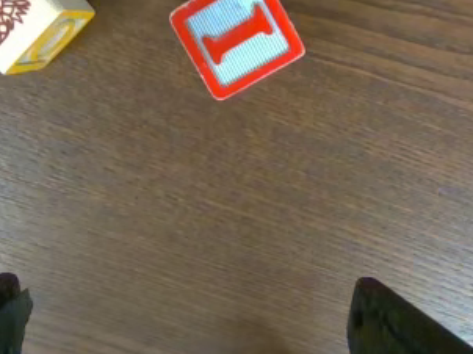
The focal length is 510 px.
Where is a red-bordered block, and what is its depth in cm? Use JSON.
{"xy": [235, 30], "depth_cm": 14.5}
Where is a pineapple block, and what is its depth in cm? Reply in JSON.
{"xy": [16, 3], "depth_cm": 15.7}
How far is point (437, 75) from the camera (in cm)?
16.7
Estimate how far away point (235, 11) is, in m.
0.145
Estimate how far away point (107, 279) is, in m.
0.202
